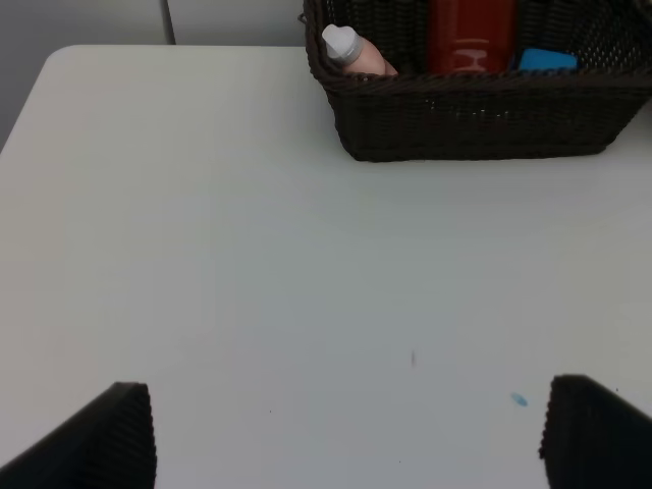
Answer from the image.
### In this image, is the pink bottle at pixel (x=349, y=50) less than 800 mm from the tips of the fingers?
yes

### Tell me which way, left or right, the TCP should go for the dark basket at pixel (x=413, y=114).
The answer is right.

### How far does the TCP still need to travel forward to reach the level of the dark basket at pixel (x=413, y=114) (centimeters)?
38.9 cm or so.

